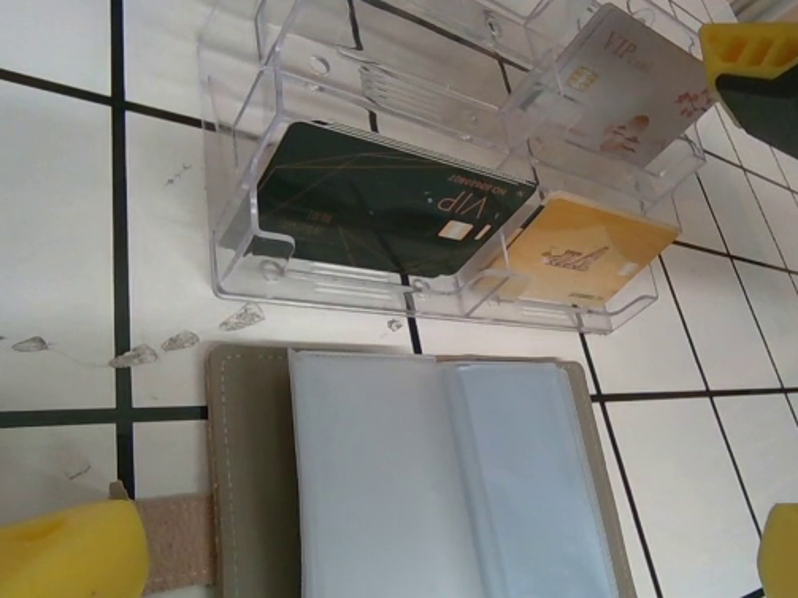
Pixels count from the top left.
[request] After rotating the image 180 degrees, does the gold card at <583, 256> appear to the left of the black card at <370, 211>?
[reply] Yes
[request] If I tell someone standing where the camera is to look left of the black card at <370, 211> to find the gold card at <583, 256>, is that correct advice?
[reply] No
